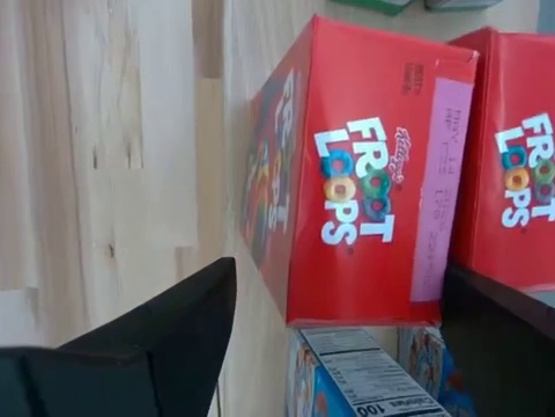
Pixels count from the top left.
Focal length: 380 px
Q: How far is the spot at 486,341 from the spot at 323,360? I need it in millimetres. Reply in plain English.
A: Estimated: 112 mm.
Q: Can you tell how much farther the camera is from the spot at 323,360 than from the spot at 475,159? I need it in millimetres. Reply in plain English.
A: Close to 86 mm.
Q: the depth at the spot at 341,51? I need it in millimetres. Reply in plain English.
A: Its depth is about 80 mm.
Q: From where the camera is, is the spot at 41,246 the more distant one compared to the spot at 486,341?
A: Yes.
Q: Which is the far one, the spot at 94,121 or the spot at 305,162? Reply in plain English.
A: The spot at 94,121 is deeper.
